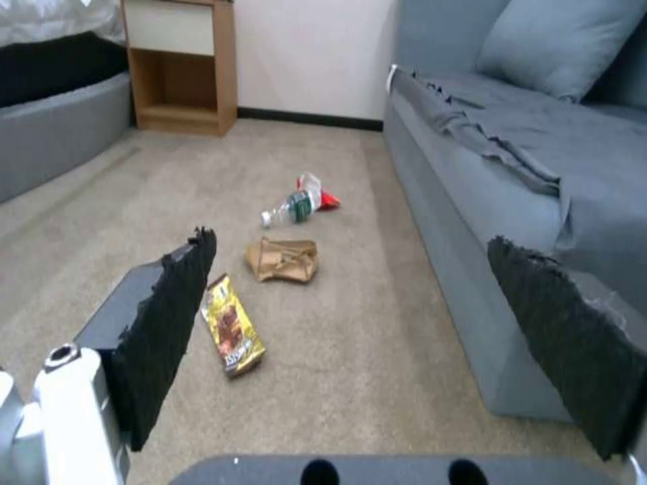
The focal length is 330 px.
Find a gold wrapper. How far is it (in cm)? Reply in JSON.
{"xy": [241, 349], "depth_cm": 60.5}
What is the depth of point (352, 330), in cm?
68.7
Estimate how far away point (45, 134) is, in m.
1.03
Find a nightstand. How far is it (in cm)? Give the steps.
Pixel: (180, 39)
Endpoints: (130, 69), (235, 65)
Apparent size = √((235 − 130)² + (69 − 65)²) = 105 px
Physical size ≈ 47.6 cm
Distance from the camera = focal length × physical size / apparent size = 330 × 47.6 / 105 = 149.6 cm
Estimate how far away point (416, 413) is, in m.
0.55
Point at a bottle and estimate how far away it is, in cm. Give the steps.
Pixel: (302, 203)
Endpoints: (265, 227), (320, 193)
Apparent size = √((320 − 265)² + (227 − 193)²) = 65 px
Physical size ≈ 20.3 cm
Distance from the camera = focal length × physical size / apparent size = 330 × 20.3 / 65 = 103.1 cm
